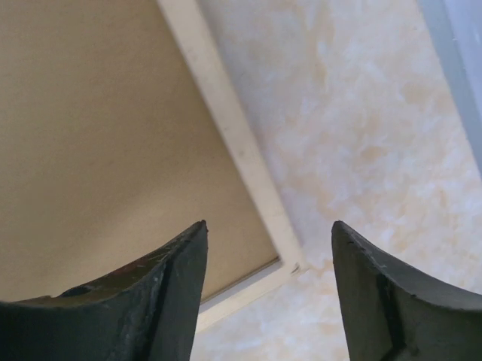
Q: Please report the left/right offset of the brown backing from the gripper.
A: Roughly 95 mm to the left for the brown backing.
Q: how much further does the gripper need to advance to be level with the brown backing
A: 40 mm more.
